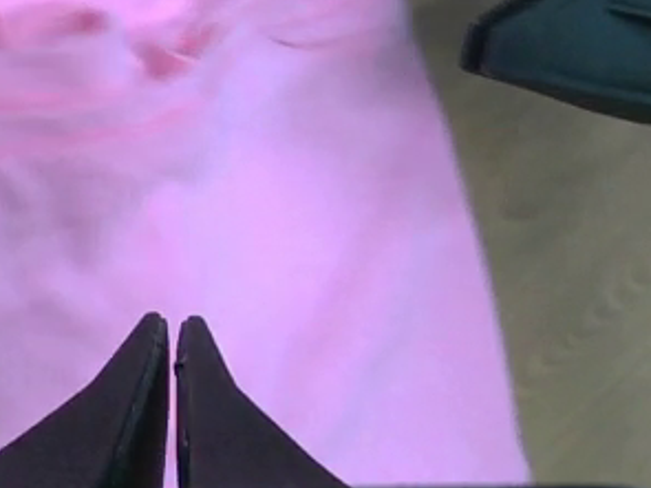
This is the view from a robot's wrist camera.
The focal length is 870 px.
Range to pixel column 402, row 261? 30.7cm.
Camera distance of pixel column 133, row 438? 9.1cm.
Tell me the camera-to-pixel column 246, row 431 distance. 9.3cm.
